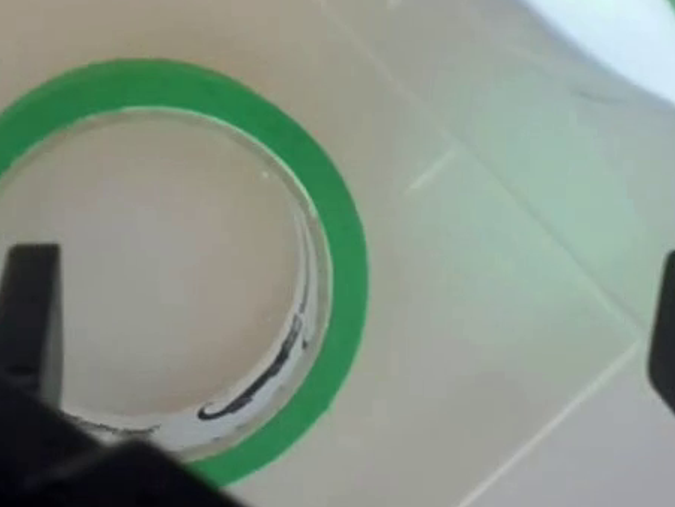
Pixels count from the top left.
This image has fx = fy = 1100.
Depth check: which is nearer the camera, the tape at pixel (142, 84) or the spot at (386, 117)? tape at pixel (142, 84)
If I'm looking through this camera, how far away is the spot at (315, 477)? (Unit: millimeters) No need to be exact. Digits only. 299
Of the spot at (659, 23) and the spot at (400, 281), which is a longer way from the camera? spot at (400, 281)
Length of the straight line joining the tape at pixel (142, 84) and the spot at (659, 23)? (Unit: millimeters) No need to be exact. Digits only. 104
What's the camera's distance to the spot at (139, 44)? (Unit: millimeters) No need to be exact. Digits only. 257
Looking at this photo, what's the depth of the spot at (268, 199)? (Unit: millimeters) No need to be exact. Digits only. 270
